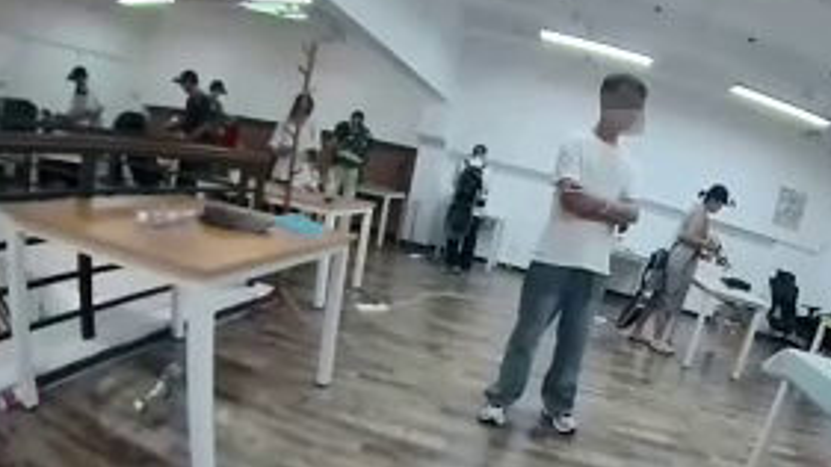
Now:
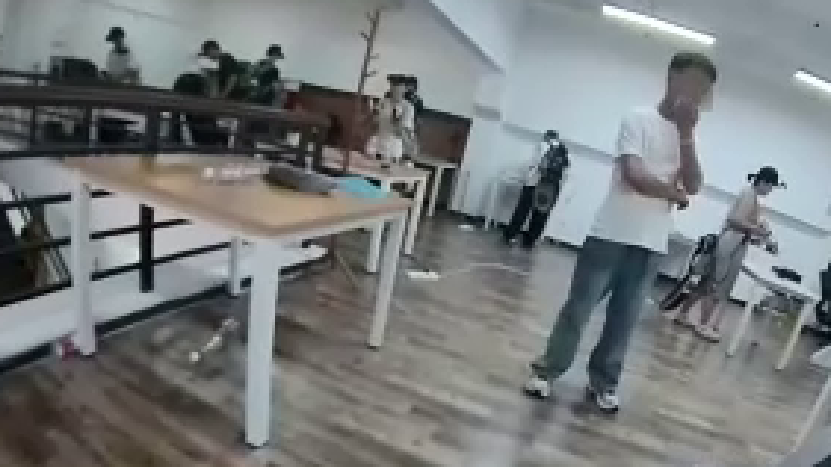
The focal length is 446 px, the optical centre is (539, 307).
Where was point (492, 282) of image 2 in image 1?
[442, 310]
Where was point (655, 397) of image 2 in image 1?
[612, 416]
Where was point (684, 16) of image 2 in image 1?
[621, 37]
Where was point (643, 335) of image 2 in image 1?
[597, 354]
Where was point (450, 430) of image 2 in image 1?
[404, 465]
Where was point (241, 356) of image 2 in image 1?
[183, 402]
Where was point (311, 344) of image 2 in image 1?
[259, 386]
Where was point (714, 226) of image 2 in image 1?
[664, 242]
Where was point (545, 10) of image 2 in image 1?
[484, 37]
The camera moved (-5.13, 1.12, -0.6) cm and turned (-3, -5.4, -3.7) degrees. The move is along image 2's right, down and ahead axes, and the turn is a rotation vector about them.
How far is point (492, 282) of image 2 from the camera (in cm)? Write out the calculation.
Same point in image 1: (442, 310)
Lens distortion: small
Corrected for the turn = (442, 310) rotated by (3, 5.4, 3.7) degrees = (486, 282)
Parallax in x = 486 − 492 = -6 px, too small to triangulate
Depth ≈ 379.2 cm
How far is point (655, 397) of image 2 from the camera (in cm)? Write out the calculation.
Same point in image 1: (612, 416)
Lens distortion: small
Corrected for the turn = (612, 416) rotated by (3, 5.4, 3.7) degrees = (648, 399)
Parallax in x = 648 − 655 = -7 px, too small to triangulate
Depth ≈ 260.6 cm
